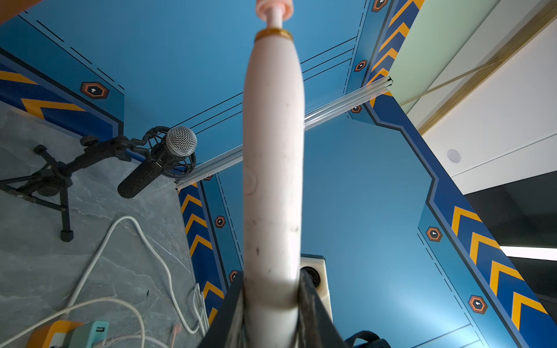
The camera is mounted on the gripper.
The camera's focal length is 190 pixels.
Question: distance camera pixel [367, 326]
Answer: 22.6 in

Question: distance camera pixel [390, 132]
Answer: 29.0 in

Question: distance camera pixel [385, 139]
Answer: 28.9 in

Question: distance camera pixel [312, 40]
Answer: 19.9 in

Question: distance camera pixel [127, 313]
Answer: 15.9 in

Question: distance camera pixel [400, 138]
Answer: 28.5 in

